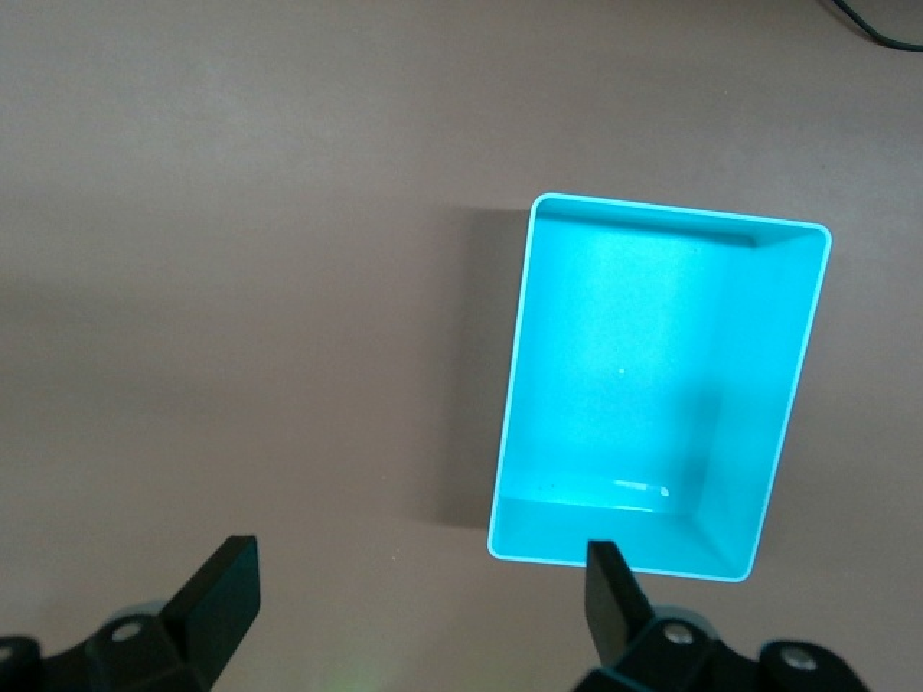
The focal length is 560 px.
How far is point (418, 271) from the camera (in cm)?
54.9
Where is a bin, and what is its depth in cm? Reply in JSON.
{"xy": [655, 389], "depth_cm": 56.9}
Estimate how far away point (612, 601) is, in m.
0.121
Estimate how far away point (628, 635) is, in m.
0.113
